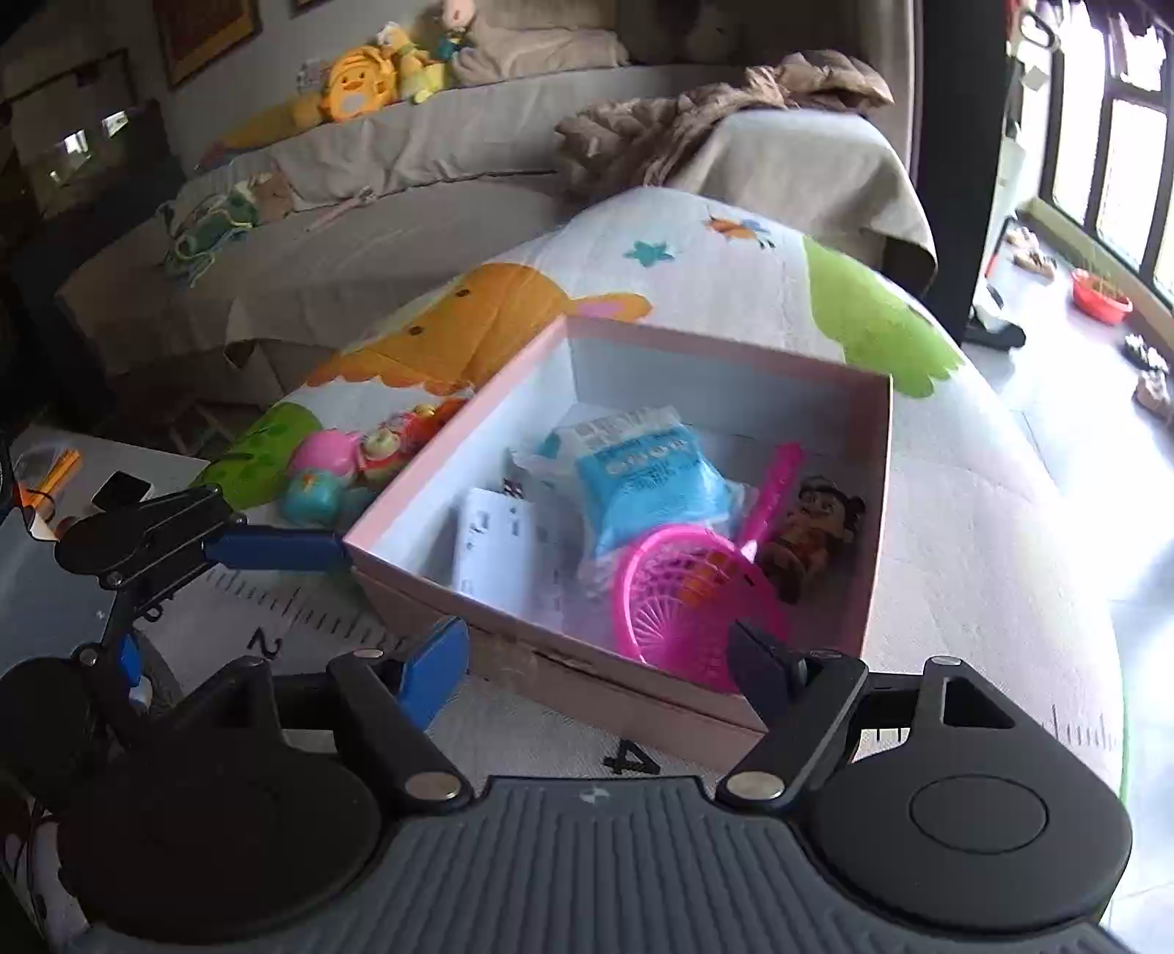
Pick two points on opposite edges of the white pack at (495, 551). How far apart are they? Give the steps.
True size ≈ 3.6 cm
Edge pixels: (454, 547), (534, 556)
Size in pixels = √((534 - 454)² + (556 - 547)²) = 81 px
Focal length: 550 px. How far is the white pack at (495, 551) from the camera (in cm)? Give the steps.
Depth = focal length × true size / size in pixels = 550 × 3.6 / 81 = 24.4 cm
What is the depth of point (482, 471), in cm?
27.4
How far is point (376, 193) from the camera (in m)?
1.37
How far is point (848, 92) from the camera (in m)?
0.65
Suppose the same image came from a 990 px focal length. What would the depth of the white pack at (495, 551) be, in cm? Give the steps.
Depth = focal length × true size / size in pixels = 990 × 3.6 / 81 = 44.0 cm
